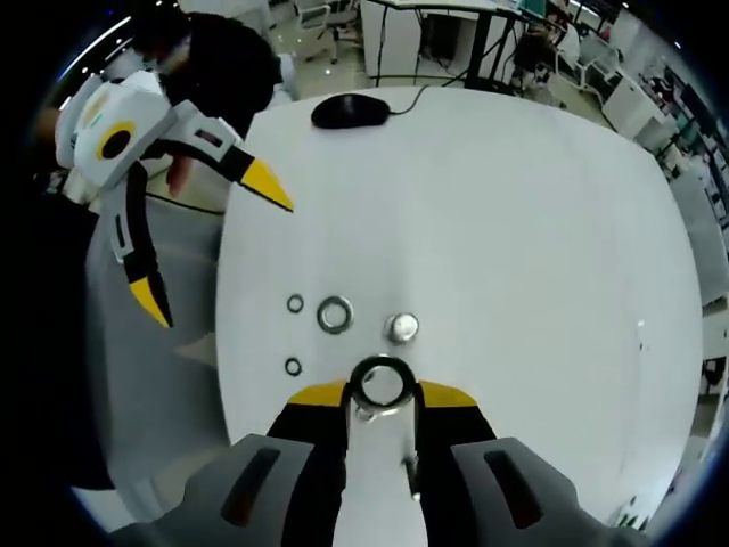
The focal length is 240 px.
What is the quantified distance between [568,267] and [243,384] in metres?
0.398

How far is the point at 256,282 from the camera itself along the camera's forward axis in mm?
243

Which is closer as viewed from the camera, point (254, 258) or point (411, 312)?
point (411, 312)

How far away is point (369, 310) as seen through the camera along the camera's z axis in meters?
0.227

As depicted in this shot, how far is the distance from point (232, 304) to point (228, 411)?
126 mm

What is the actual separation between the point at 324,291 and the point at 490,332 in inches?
6.67

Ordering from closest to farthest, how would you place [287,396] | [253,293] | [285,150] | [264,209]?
1. [287,396]
2. [253,293]
3. [264,209]
4. [285,150]

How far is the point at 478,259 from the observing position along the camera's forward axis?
232 millimetres

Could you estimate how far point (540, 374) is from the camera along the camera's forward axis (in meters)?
0.196

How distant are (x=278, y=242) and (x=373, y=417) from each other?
20.7 cm

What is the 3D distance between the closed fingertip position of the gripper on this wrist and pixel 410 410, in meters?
0.102

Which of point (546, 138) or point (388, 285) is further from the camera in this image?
point (546, 138)

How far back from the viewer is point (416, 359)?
0.698 ft

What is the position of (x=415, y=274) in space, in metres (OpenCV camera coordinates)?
(0.041, -0.004, 0.233)

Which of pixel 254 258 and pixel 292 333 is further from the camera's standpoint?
pixel 254 258

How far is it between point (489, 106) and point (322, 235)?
13.74 inches

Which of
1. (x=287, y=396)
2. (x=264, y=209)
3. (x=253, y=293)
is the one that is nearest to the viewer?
(x=287, y=396)

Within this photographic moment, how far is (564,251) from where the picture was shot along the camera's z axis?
0.227 meters

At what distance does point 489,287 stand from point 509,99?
373mm

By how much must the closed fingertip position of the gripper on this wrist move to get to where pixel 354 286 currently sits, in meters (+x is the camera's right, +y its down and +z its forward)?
(-0.022, -0.054, 0.108)

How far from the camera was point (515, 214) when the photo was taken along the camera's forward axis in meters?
0.242

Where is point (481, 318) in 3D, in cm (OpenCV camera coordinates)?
(10.5, 3.9, 21.7)

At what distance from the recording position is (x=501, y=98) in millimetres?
301

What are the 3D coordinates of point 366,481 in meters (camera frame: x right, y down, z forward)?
(-0.007, 0.207, 0.182)

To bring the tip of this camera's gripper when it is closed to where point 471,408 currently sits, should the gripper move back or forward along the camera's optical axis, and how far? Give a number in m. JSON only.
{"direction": "back", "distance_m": 0.049}

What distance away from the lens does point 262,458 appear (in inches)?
1.88

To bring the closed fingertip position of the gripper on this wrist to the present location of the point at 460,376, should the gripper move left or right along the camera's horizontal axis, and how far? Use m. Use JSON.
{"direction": "right", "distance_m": 0.079}
